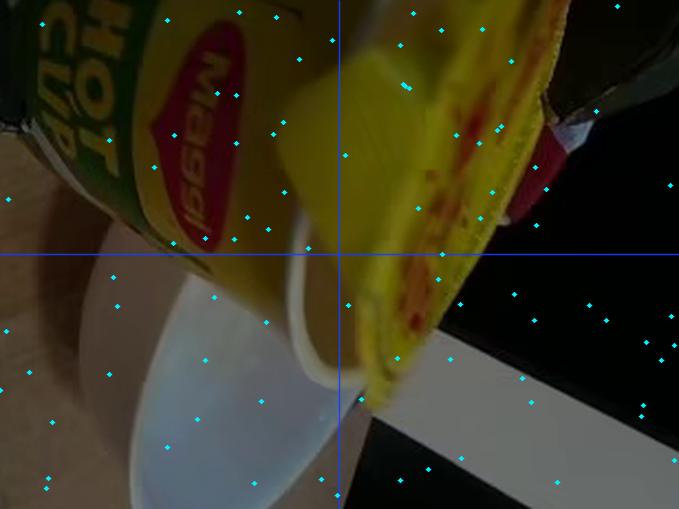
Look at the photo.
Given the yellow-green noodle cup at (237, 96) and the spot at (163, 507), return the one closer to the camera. the yellow-green noodle cup at (237, 96)
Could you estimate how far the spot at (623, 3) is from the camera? ~9.0 cm
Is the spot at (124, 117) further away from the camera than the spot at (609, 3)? yes
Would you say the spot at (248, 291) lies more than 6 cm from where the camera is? yes
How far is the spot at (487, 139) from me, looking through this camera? ~11.6 cm
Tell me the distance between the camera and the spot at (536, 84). ~12.2 cm
